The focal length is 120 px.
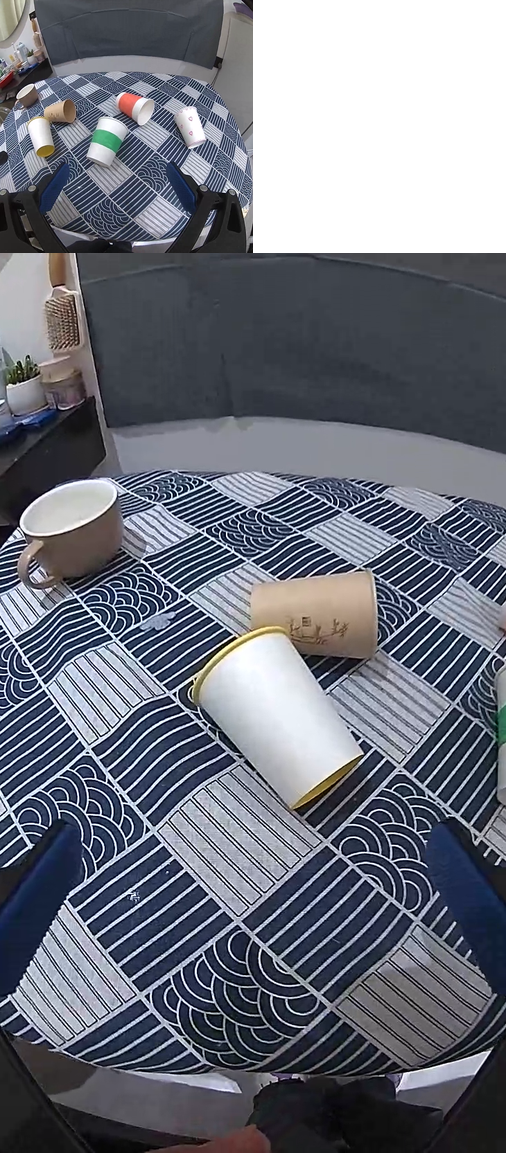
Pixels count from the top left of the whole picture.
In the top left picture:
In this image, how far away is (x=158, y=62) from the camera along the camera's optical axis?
0.67 metres

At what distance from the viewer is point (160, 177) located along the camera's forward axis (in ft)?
0.78

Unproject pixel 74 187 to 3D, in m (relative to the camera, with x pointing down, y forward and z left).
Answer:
(0.134, 0.218, 0.110)

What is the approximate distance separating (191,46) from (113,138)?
0.74 meters

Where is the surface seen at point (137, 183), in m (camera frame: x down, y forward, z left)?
(0.119, 0.231, -0.024)

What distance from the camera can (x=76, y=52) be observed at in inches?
24.30

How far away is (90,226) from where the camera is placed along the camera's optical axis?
0.17 m

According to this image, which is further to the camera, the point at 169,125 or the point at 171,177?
the point at 169,125

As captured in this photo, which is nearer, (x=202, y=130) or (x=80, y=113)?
(x=202, y=130)

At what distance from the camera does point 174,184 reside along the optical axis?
9.2 centimetres

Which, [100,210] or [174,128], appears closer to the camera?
[100,210]

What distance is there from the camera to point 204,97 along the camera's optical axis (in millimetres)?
422

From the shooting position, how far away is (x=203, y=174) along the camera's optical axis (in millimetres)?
234

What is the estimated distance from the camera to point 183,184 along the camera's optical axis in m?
0.08

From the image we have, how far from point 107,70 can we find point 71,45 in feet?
1.00

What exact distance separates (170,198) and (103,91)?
0.40 m

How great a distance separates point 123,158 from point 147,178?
71 millimetres
